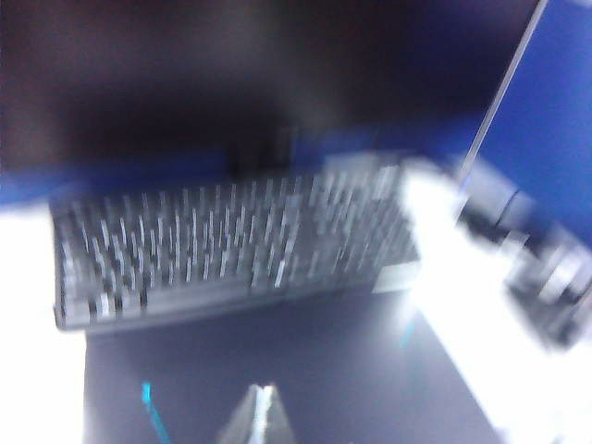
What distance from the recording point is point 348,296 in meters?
0.477

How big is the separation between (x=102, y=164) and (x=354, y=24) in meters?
0.281

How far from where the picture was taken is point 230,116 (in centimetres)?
42.9

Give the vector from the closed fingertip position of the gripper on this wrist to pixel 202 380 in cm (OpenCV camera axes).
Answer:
(-8.2, 10.4, 28.5)

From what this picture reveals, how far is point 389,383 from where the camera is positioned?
1.331 ft

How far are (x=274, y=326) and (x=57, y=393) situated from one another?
20.2cm

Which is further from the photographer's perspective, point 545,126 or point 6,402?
point 545,126

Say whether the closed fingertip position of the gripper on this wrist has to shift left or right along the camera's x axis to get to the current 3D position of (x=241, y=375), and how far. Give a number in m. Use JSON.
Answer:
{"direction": "left", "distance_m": 0.048}

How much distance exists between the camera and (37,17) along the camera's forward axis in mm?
305

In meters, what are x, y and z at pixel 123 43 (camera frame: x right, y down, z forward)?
(-0.146, -0.145, 0.341)

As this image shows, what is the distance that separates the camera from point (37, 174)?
1.290ft

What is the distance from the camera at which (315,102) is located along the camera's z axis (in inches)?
18.08

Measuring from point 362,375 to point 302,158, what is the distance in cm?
40.3

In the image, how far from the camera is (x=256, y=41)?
0.384m

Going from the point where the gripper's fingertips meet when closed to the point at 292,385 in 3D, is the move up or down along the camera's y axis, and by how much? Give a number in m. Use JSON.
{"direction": "down", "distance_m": 0.112}

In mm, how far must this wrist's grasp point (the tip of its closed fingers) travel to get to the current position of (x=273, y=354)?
328

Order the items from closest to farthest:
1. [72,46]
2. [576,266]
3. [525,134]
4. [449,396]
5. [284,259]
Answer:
[72,46] → [449,396] → [284,259] → [576,266] → [525,134]

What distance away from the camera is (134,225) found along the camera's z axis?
1.573 ft

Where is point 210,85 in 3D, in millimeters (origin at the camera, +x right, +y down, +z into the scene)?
(-88, -130, 397)

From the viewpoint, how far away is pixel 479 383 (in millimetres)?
436

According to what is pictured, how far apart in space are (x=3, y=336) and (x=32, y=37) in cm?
27.9

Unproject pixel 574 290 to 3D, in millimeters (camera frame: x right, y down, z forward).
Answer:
(369, 92, 574)

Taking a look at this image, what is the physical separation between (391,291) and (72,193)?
39.1 cm

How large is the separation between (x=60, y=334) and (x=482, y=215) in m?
0.565

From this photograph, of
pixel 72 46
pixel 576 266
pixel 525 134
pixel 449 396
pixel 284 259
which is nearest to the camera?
pixel 72 46

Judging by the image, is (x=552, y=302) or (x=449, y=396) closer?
(x=449, y=396)
